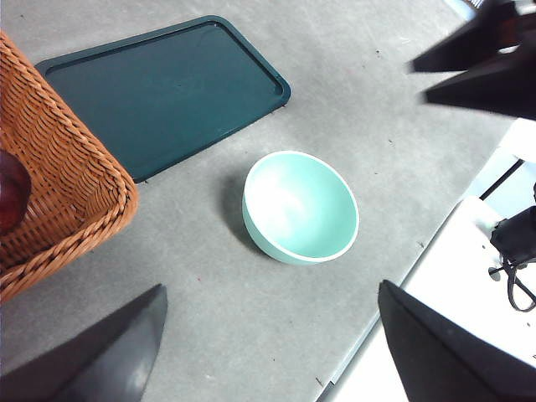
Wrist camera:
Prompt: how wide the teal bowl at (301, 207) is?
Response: Roughly 12.0 centimeters.

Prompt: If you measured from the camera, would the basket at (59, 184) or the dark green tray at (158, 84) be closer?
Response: The basket.

